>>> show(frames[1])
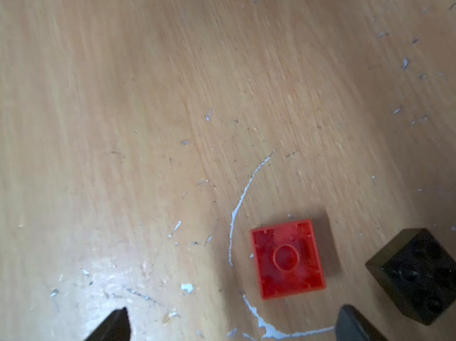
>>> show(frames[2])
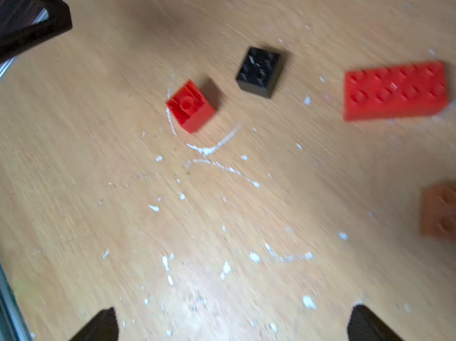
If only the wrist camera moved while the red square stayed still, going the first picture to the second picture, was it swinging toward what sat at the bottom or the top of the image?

the bottom

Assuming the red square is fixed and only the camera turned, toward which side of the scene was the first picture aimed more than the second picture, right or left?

left

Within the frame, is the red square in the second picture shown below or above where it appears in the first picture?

above

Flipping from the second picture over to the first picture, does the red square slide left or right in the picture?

right

